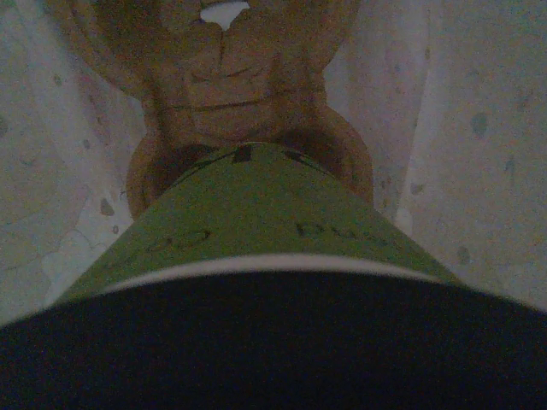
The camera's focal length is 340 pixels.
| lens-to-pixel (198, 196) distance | 3.2 inches. |
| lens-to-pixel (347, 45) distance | 6.2 inches. |
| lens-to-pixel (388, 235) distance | 2.7 inches. |
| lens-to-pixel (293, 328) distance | 1.7 inches. |
